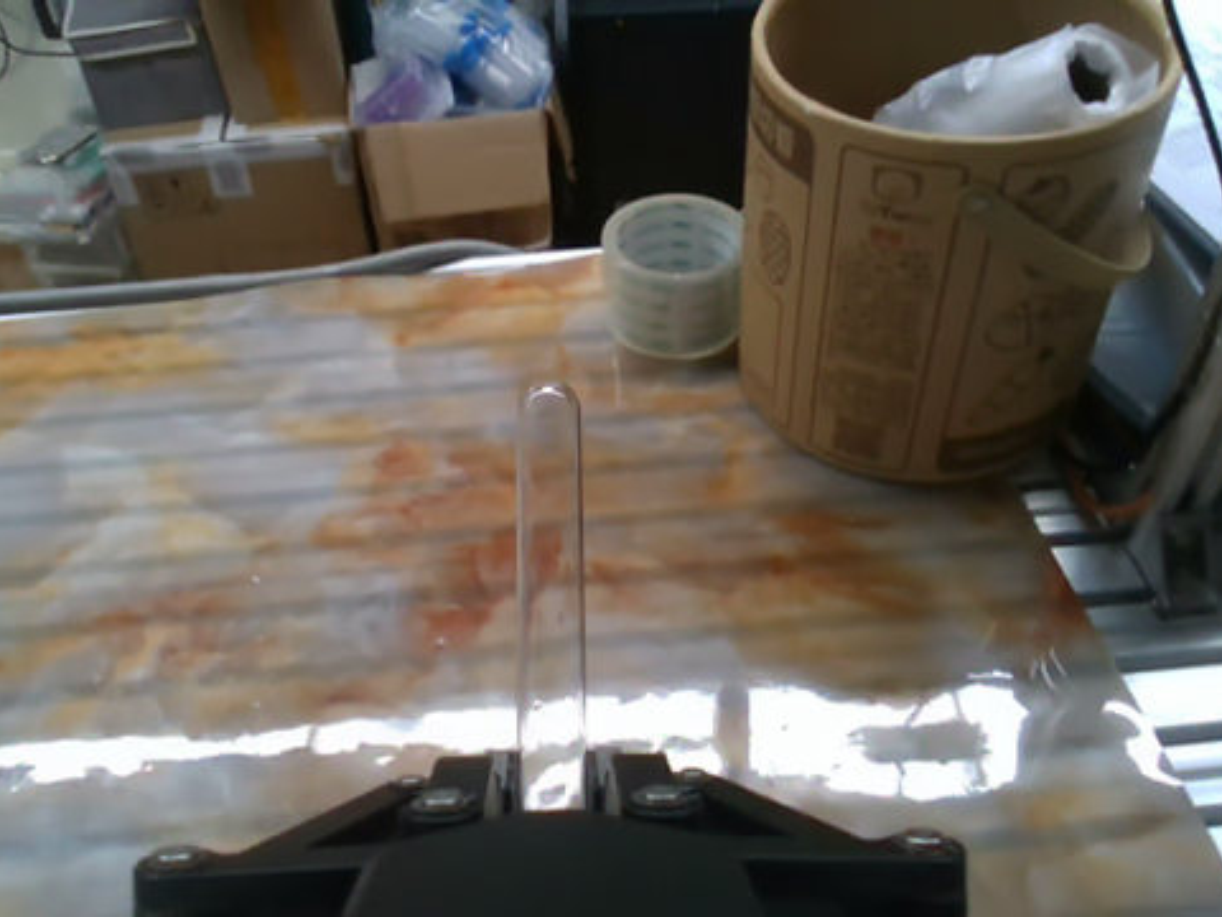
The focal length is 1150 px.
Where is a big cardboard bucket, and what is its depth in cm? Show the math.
Location: (948, 245)
Endpoints: (747, 240), (1149, 240)
Size in pixels = 1149 - 747 = 402 px
True size ≈ 19.7 cm
Depth = focal length * true size / size in pixels = 1150 * 19.7 / 402 = 56.4 cm
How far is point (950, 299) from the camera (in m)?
0.550
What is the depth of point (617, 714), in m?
0.550
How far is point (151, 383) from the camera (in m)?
0.733
